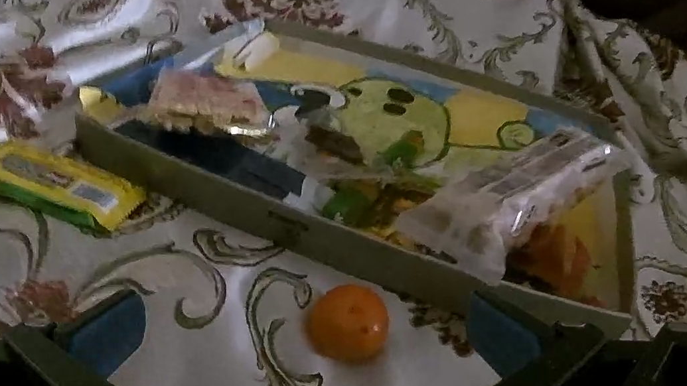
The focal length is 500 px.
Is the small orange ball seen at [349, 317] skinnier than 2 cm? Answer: no
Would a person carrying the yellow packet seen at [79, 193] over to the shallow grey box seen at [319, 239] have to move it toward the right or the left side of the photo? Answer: right
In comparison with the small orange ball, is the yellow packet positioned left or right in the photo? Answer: left
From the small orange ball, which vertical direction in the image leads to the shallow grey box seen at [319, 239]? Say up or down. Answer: up
